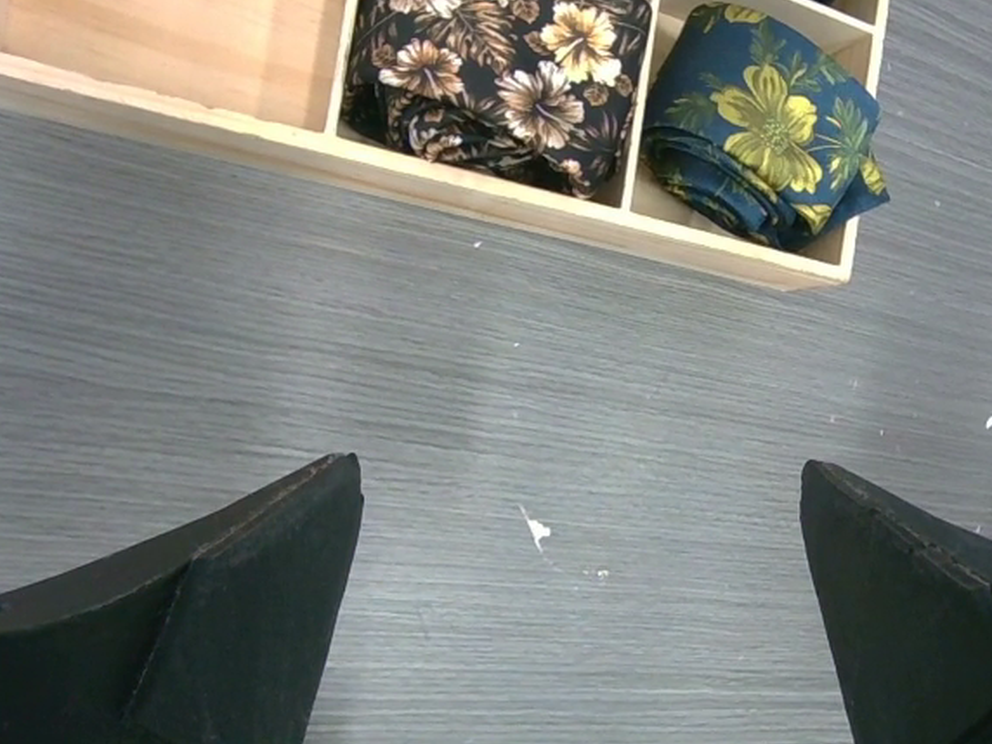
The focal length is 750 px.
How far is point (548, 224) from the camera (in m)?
0.31
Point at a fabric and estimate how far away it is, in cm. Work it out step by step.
Pixel: (502, 39)
Opposite edges: (355, 26), (634, 90)
Size in the image = √((634 − 355)² + (90 − 26)²) = 286 px
Real size ≈ 9.4 cm
Depth = focal length × real size ÷ size in the image = 750 × 9.4 ÷ 286 = 24.7 cm
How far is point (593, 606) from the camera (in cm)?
34.6
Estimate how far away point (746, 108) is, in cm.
28.3
